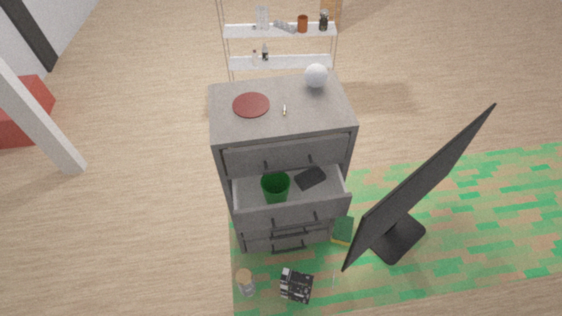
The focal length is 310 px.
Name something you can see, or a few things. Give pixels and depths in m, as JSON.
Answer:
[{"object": "cup", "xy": [275, 187], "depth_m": 0.833}, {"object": "monitor", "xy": [406, 201], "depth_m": 0.924}, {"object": "sponge", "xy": [342, 230], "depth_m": 1.144}, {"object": "ball", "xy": [315, 75], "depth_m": 0.732}]

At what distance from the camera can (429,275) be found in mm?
1074

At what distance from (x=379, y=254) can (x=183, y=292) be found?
1231 millimetres

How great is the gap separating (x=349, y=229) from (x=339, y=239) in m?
0.059

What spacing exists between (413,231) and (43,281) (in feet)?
6.809

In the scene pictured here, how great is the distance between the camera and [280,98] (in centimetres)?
75.3

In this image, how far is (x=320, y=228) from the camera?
1.065 metres

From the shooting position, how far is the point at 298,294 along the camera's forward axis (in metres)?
0.960

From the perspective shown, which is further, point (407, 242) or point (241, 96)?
point (407, 242)

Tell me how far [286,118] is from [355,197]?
2.226ft

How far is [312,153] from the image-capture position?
2.379 feet

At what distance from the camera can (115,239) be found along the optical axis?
6.645 feet

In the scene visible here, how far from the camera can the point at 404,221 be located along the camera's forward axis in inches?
46.86

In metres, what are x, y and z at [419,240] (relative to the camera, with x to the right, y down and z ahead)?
(0.510, 0.303, 1.153)

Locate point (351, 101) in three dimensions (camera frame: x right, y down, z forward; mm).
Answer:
(631, -502, 2810)

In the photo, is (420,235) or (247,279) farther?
(420,235)

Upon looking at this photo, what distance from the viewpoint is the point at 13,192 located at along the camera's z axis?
226.3cm

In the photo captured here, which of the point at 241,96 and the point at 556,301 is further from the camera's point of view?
the point at 556,301
